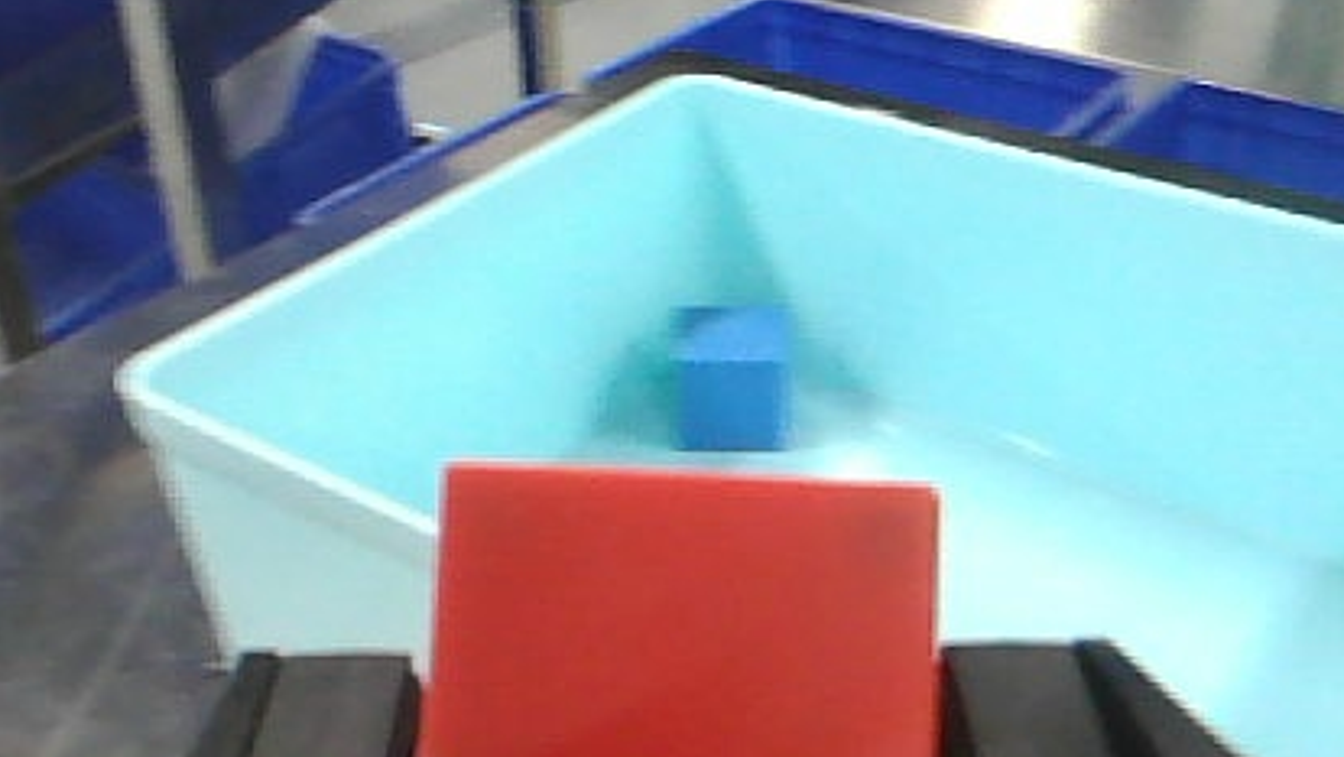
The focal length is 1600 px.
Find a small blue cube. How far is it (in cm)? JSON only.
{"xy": [732, 375], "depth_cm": 48.8}
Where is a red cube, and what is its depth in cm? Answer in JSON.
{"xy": [686, 729], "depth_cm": 10.8}
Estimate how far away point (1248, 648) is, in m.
0.43
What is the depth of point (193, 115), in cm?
110.6
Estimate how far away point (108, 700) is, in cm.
42.2
